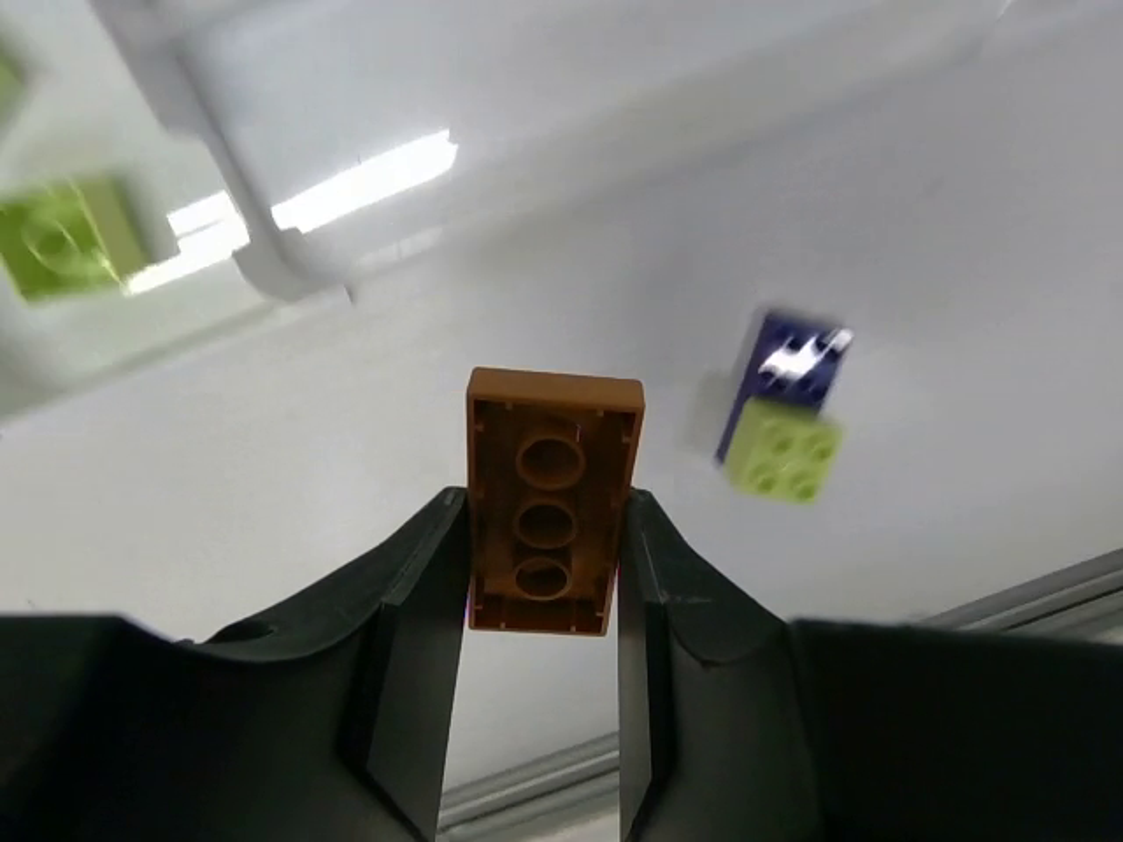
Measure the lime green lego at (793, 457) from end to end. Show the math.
True size: about 3.7 cm
Opposite edges: (733, 435), (829, 470)
Size in the image = sqrt((829 - 733)^2 + (470 - 435)^2) = 102 px
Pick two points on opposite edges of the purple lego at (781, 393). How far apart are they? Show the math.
True size: about 3.1 cm
Opposite edges: (743, 379), (819, 407)
Size in the image = sqrt((819 - 743)^2 + (407 - 379)^2) = 81 px
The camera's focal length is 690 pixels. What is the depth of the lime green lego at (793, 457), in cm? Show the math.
Depth = focal length * true size / size in the image = 690 * 3.7 / 102 = 25.0 cm
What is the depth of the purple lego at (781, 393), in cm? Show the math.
Depth = focal length * true size / size in the image = 690 * 3.1 / 81 = 26.4 cm
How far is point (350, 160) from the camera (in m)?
0.22
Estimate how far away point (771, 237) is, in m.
0.25
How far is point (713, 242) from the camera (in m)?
0.24
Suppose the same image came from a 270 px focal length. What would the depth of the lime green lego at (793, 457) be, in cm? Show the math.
Depth = focal length * true size / size in the image = 270 * 3.7 / 102 = 9.8 cm
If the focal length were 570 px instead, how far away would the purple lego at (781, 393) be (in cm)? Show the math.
Depth = focal length * true size / size in the image = 570 * 3.1 / 81 = 21.8 cm
